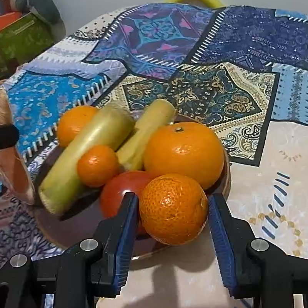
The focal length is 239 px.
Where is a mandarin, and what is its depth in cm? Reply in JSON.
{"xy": [172, 209], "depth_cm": 11.0}
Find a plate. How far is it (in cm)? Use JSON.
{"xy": [71, 226], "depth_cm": 18.4}
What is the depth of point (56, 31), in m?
1.387
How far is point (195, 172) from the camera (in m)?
0.175
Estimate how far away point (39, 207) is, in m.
0.191
